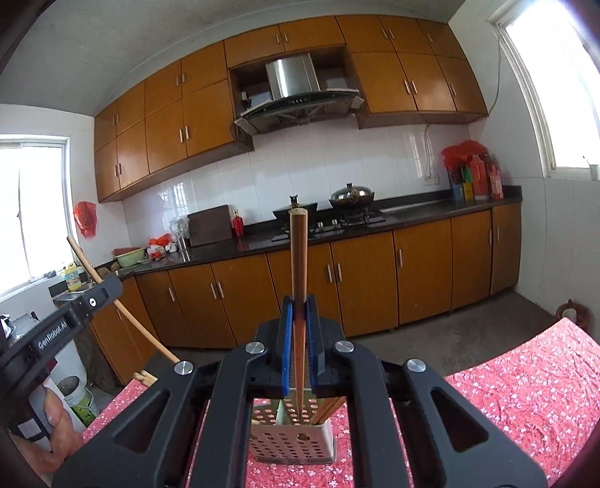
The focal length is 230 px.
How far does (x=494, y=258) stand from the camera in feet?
4.070

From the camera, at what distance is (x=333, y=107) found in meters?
1.455

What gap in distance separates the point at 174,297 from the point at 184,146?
1.129 metres

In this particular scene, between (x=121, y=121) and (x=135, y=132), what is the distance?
28.3 cm

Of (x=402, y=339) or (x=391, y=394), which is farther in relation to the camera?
(x=402, y=339)

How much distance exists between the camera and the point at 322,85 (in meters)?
1.651

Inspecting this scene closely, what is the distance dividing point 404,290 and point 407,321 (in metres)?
0.248

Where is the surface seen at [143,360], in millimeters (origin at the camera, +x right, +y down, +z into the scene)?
(-1243, 929, 1366)

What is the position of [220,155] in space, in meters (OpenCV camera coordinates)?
(-0.637, -0.715, 1.703)

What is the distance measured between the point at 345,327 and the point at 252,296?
2.126 feet

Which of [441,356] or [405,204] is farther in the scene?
[405,204]

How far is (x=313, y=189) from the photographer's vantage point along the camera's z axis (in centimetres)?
184.1

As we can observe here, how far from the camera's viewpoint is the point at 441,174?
1712 mm

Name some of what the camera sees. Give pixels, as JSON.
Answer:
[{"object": "bucket", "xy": [80, 398]}, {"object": "red floral cloth", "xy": [525, 382]}]

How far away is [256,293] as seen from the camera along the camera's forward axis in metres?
1.440

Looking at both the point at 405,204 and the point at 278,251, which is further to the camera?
the point at 405,204

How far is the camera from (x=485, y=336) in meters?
1.042

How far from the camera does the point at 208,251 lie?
1.603 m
